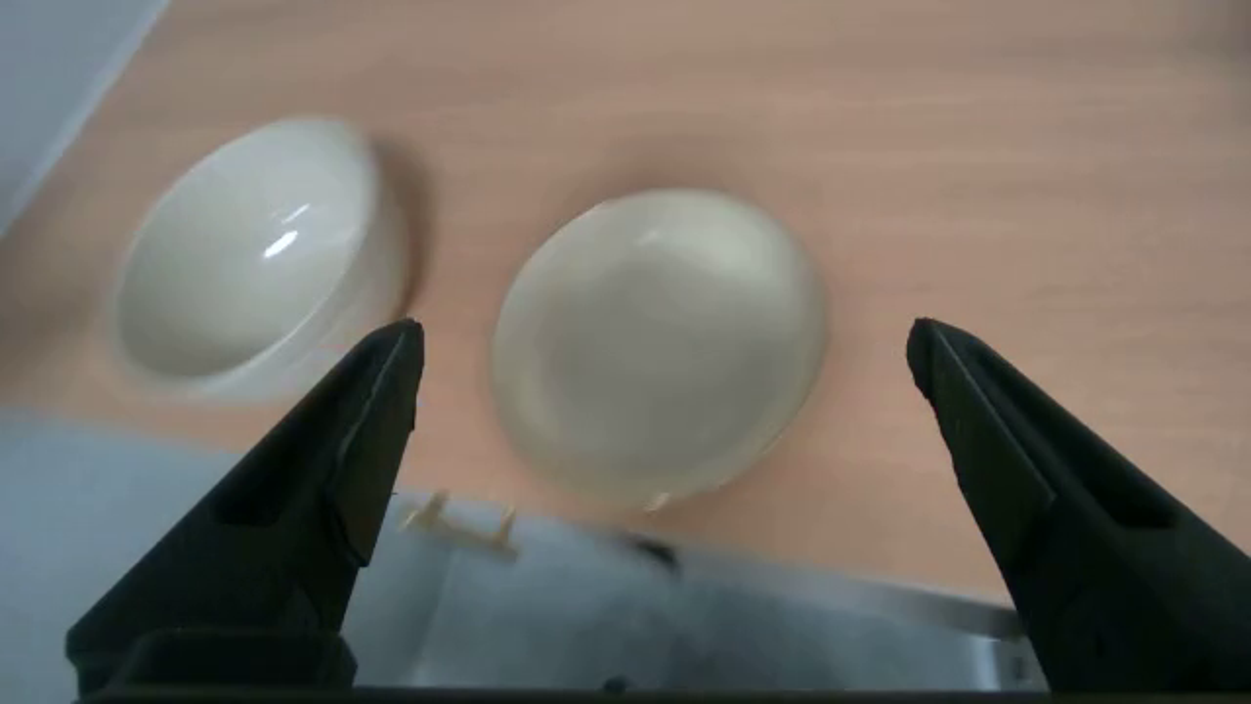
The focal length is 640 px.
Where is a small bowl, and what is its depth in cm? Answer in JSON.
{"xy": [266, 261], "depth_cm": 36.3}
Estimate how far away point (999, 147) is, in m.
0.288
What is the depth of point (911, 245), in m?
0.280
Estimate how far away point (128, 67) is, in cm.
56.9
